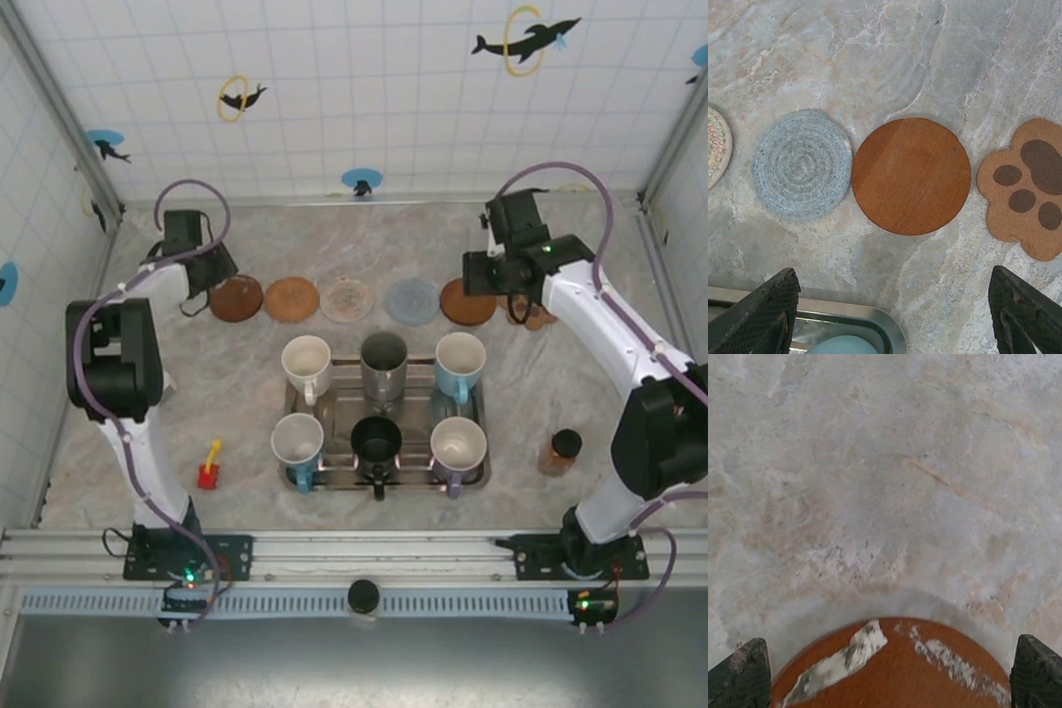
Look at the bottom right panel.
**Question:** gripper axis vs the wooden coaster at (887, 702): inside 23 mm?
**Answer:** No

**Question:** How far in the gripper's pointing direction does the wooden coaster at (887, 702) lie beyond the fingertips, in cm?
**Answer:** Approx. 2.2 cm

